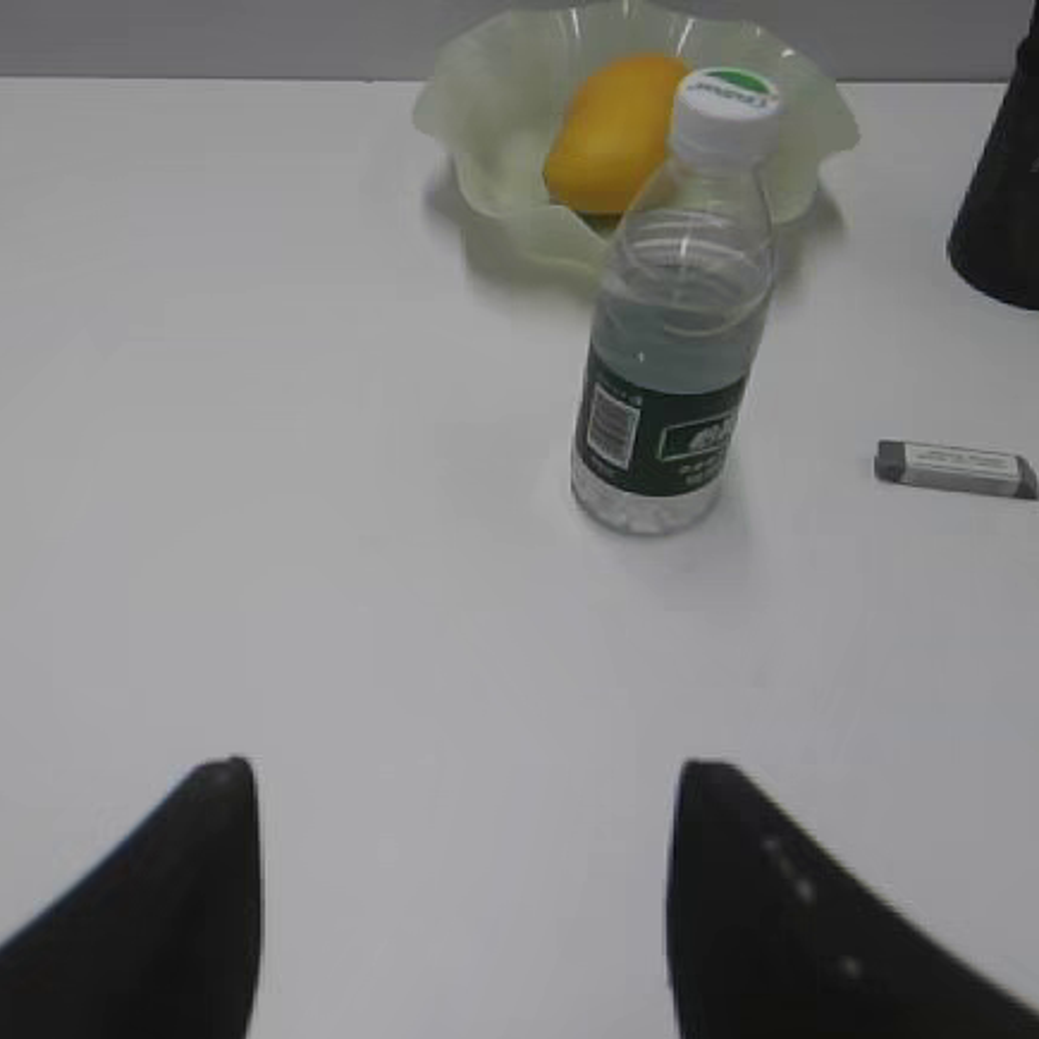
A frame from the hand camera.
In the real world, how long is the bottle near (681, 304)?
Roughly 171 millimeters at its longest.
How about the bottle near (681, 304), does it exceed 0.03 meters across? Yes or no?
Yes.
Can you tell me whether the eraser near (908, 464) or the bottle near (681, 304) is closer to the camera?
I'd say the bottle.
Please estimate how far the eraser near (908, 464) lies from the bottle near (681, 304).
Somewhere around 150 millimeters.
